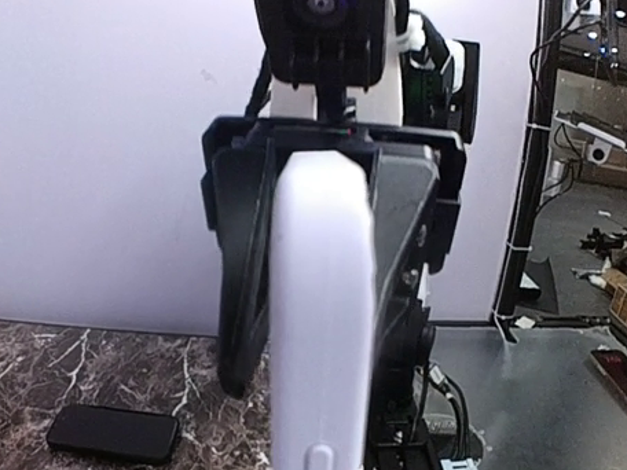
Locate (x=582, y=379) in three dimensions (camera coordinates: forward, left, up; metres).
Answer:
(0.631, -0.422, -0.219)

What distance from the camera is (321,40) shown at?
14.1cm

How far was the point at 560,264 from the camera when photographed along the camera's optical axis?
3453 millimetres

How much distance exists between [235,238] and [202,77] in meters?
0.58

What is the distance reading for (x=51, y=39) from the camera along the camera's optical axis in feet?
2.05

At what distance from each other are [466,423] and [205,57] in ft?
2.00

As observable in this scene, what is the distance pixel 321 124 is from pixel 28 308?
80.8 centimetres

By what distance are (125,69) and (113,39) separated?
0.174 feet

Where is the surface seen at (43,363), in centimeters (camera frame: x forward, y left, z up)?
(58.6, 39.0, -17.9)

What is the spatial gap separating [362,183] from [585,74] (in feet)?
20.03

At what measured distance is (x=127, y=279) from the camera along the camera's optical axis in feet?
2.46

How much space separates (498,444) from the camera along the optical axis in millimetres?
500

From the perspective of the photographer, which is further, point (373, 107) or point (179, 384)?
point (179, 384)

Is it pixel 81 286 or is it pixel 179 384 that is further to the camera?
pixel 81 286

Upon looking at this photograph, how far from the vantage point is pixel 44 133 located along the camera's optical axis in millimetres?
670

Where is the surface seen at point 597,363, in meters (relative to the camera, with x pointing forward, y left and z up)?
(0.660, -0.469, -0.203)

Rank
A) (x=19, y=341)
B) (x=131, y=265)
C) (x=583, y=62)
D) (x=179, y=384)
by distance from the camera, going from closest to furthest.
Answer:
(x=179, y=384) → (x=19, y=341) → (x=131, y=265) → (x=583, y=62)

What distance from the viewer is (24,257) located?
0.73 m

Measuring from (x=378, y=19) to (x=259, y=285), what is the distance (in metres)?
0.09

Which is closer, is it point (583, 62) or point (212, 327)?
point (212, 327)

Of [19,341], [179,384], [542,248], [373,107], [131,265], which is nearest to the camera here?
[373,107]

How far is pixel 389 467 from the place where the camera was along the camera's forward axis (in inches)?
18.21

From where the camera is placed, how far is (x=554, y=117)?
2.210ft
